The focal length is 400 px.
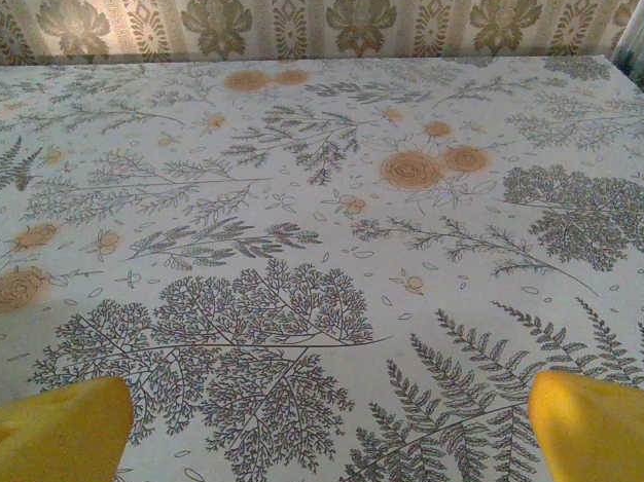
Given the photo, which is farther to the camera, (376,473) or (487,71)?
(487,71)

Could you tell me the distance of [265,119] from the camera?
31.5 centimetres

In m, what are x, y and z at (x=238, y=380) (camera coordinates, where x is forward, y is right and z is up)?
(0.176, -0.037, -0.061)

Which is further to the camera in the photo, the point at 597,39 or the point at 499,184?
the point at 597,39

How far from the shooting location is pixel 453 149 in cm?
28.5

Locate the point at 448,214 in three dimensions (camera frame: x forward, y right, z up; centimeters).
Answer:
(24.2, 7.6, 1.6)

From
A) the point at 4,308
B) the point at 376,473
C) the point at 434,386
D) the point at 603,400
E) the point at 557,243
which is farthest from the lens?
the point at 557,243

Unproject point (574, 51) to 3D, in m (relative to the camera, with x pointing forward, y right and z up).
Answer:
(0.410, 0.262, 0.196)

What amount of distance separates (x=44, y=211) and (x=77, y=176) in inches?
1.36

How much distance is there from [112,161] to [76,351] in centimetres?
14.8

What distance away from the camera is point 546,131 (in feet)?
0.98

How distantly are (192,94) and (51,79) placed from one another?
14.0 centimetres

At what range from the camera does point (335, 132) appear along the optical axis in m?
0.30

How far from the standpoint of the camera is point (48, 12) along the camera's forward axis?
0.38 meters

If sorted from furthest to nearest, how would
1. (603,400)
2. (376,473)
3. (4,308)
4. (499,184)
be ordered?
1. (499,184)
2. (4,308)
3. (376,473)
4. (603,400)

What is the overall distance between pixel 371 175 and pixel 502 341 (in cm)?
13.2

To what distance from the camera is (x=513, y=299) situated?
0.659 ft

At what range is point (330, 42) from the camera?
0.40 meters

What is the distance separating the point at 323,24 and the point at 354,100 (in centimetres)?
11.6

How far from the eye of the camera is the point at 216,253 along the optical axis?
224 millimetres

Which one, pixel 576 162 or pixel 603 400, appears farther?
pixel 576 162

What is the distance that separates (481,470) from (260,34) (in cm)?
40.2

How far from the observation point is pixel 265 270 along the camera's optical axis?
216 millimetres
